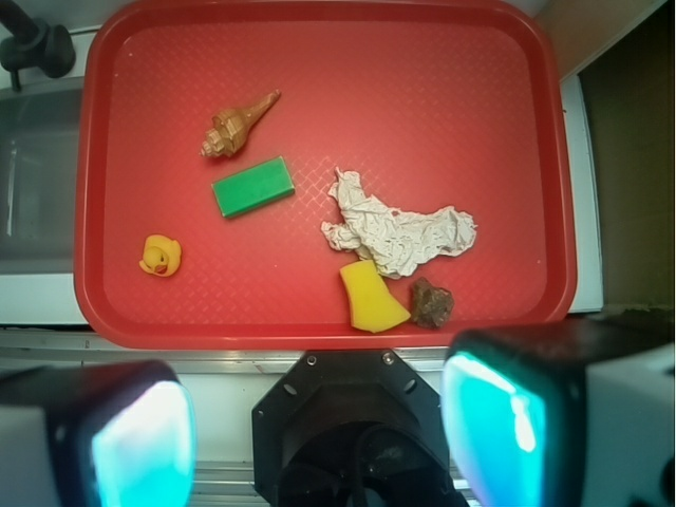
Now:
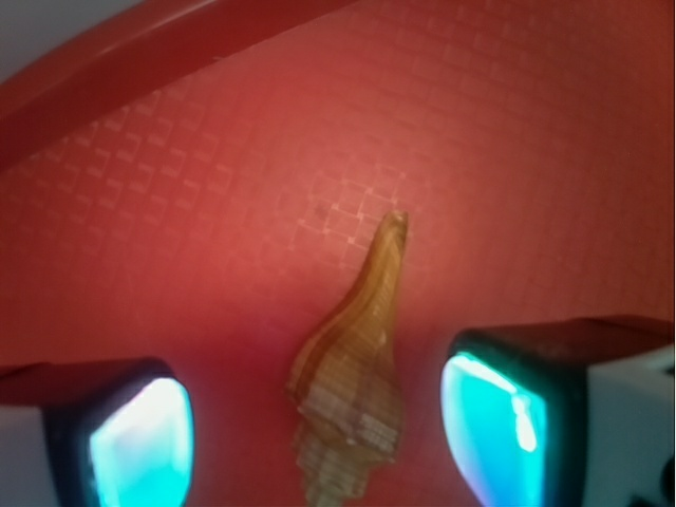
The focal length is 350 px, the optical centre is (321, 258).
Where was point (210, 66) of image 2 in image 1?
[240, 22]
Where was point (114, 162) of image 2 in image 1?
[194, 39]
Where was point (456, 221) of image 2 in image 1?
[298, 103]
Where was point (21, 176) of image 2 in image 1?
[160, 31]
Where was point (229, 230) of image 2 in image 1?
[221, 75]
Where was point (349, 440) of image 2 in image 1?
[222, 127]
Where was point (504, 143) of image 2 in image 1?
[327, 85]
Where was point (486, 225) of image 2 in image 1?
[307, 108]
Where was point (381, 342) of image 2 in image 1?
[248, 116]
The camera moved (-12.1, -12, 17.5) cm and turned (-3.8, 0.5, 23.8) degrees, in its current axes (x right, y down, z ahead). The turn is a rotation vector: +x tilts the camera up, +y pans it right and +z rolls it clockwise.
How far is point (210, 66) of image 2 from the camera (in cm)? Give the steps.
Match in image 1: (240, 22)
Lens distortion: too large to triangulate
Depth ≈ 10.9 cm
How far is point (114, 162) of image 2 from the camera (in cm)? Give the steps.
Match in image 1: (194, 39)
Lens distortion: too large to triangulate
Depth ≈ 10.8 cm
